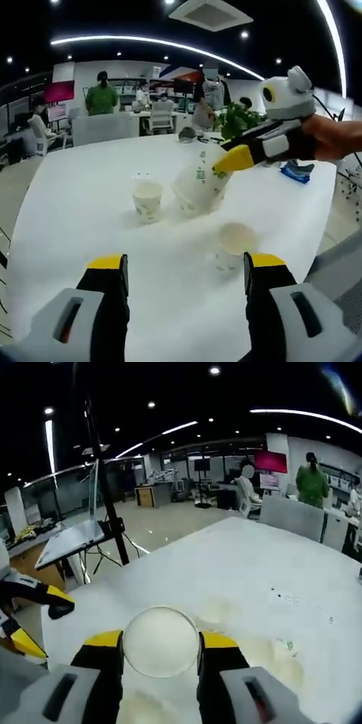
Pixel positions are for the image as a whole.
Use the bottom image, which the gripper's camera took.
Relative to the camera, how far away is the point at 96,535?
0.461 metres

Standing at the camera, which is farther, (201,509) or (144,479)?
(144,479)

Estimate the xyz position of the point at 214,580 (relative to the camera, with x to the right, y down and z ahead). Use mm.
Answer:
(106, 114, 476)

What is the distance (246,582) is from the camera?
1.492ft

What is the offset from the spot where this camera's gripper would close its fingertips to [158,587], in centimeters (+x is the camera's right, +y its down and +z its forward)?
(-6.0, 6.8, 33.7)

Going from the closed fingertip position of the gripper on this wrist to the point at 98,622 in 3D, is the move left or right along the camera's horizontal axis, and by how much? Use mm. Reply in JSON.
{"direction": "left", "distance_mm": 202}

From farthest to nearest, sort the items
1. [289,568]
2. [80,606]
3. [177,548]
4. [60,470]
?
[60,470] > [177,548] > [289,568] > [80,606]

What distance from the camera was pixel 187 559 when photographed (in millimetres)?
601

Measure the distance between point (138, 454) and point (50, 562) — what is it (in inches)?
234.37

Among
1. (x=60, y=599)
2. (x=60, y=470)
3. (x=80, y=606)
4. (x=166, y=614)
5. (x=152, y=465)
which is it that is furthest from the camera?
(x=152, y=465)

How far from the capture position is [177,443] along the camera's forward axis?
188.86 inches

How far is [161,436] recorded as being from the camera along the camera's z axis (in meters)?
3.918

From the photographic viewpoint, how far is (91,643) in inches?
2.82

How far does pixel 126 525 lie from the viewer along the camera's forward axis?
10.830 ft

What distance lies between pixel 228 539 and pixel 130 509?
14.935ft

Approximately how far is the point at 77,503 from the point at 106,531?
4.990 metres

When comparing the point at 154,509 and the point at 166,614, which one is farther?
the point at 154,509

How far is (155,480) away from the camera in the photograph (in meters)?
4.768

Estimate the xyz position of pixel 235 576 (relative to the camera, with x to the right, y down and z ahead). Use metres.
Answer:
(0.180, 0.105, 0.486)

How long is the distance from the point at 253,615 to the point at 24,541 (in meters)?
2.107

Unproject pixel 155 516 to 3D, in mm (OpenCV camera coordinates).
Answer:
(-605, -657, 3792)

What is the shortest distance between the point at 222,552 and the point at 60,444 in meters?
4.541

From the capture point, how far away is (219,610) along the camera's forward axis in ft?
0.879

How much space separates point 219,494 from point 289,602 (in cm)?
370.5

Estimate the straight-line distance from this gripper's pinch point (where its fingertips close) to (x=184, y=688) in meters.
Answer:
0.200

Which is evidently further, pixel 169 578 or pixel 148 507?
pixel 148 507

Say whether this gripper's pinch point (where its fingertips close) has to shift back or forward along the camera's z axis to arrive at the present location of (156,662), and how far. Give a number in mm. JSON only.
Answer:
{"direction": "back", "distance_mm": 45}
